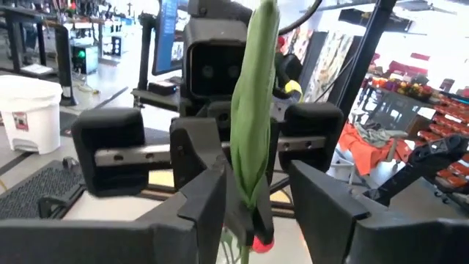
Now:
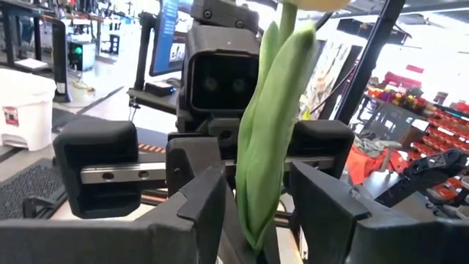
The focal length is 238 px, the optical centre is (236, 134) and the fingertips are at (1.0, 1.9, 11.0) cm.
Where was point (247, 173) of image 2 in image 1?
[239, 142]
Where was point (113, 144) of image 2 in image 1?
[123, 128]
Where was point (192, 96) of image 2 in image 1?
[191, 84]
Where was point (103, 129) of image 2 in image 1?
[115, 113]
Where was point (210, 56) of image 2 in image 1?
[206, 46]
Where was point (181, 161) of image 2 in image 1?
[183, 141]
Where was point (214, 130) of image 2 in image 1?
[212, 113]
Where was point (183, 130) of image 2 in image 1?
[184, 114]
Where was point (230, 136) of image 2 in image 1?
[227, 118]
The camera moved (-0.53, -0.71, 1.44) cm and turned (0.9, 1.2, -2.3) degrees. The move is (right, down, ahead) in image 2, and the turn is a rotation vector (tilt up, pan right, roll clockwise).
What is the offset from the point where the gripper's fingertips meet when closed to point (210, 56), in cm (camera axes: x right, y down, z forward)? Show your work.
Match in image 1: (206, 46)
Lens distortion: small
Corrected for the turn = (206, 46) rotated by (-0.9, -1.2, 2.3) degrees = (205, 49)
Disparity in y = 49 - 56 = -7 px, too small to triangulate
Depth by eye: about 13.4 cm
Right of the camera = (x - centre x) * depth / focal length = (210 - 236) * 13.4 / 238 = -1.5 cm
Down from the camera = (y - centre y) * depth / focal length = (56 - 134) * 13.4 / 238 = -4.4 cm
Offset = (right, down, depth) - fingertips = (-1.5, -4.4, 13.4) - (1.0, 1.9, 11.0) = (-2.5, -6.3, 2.4) cm
Would closing now pinch that exact spot? no
